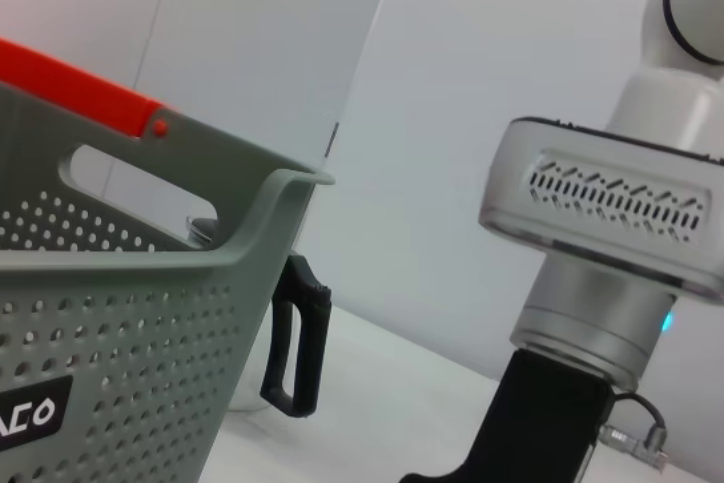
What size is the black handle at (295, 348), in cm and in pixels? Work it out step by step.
Actual size ~ 10.4 cm
Opposite edges: (286, 413), (307, 264)
Size in pixels = sqrt((307 - 286)**2 + (413 - 264)**2) = 150 px
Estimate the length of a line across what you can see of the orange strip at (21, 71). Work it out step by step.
Actual size ~ 2.2 cm
Opposite edges: (17, 86), (29, 50)
Size in pixels = sqrt((29 - 17)**2 + (86 - 50)**2) = 38 px
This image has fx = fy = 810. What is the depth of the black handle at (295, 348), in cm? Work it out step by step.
Depth = focal length * actual size / size in pixels = 810 * 10.4 / 150 = 56.2 cm
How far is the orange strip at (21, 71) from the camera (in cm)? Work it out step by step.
Depth = focal length * actual size / size in pixels = 810 * 2.2 / 38 = 46.9 cm
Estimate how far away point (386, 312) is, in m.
0.973
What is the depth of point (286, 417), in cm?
59.8
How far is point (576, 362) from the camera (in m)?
0.309
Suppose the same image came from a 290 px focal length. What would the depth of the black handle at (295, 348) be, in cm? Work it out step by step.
Depth = focal length * actual size / size in pixels = 290 * 10.4 / 150 = 20.1 cm
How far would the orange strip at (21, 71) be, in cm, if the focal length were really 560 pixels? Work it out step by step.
Depth = focal length * actual size / size in pixels = 560 * 2.2 / 38 = 32.4 cm
